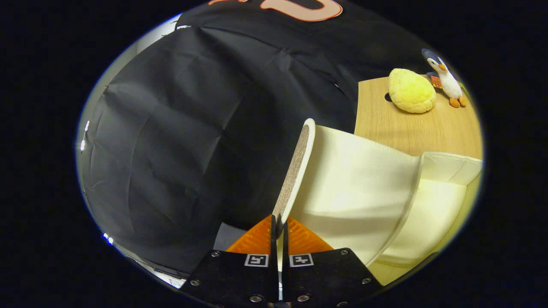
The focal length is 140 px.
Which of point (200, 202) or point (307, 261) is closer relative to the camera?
point (307, 261)

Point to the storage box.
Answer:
[441,201]

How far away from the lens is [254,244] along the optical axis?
8.8 cm

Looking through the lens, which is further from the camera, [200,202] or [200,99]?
[200,202]

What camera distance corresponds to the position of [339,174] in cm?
15.8

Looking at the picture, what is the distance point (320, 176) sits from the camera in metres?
0.157

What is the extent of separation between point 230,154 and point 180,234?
647 millimetres

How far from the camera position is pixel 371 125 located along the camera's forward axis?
0.402 metres

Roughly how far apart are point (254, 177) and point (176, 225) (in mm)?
586

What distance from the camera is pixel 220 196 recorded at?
2.202ft

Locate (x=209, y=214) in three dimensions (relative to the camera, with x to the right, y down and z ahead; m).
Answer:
(-0.382, 0.350, 0.652)

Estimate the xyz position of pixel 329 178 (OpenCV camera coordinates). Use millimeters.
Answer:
(59, 26, 157)

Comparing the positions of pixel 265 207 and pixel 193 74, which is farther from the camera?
pixel 265 207

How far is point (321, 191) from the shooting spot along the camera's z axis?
15.7 cm

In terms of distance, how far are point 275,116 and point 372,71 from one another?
0.648m

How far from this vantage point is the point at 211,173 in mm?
628

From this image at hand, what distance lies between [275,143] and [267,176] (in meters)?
0.219

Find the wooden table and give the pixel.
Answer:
(398, 128)

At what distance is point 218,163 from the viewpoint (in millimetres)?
638
